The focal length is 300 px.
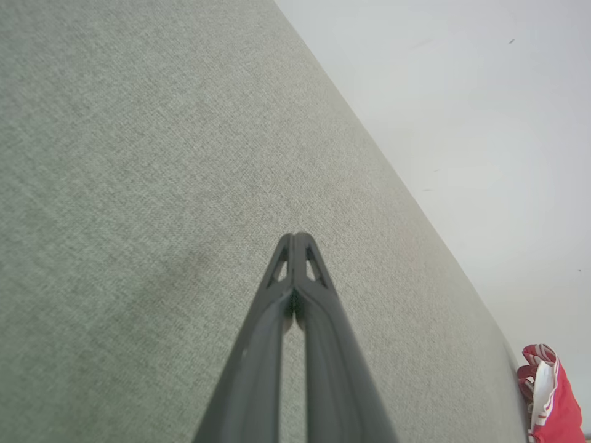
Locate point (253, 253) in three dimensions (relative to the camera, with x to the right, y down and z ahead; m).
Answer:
(-0.022, 0.017, 0.156)

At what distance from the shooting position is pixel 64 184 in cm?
10.6

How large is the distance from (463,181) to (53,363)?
671mm

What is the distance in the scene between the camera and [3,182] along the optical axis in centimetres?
9.3

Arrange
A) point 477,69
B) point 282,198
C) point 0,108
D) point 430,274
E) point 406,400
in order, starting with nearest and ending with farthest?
point 0,108, point 282,198, point 406,400, point 430,274, point 477,69

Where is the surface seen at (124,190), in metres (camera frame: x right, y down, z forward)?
(-0.070, -0.013, 0.120)

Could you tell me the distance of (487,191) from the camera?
0.606 m

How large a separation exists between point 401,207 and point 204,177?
266 millimetres

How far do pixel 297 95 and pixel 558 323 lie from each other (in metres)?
0.899

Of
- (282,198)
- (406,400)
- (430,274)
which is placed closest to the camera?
(282,198)

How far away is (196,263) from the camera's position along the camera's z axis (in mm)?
133

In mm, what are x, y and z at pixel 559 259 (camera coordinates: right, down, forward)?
(574, 83, 652)

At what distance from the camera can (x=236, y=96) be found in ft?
0.617

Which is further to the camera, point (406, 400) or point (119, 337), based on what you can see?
point (406, 400)

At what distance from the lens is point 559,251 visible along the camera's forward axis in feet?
2.107

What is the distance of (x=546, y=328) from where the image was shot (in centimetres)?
76.5

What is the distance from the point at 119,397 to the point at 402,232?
0.278 m

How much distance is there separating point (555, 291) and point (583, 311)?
0.100 meters

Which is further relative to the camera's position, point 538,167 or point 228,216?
point 538,167

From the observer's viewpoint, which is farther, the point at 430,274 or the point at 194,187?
the point at 430,274

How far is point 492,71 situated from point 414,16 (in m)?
0.156

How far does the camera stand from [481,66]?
47.7 cm

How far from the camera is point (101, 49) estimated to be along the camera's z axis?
0.427ft
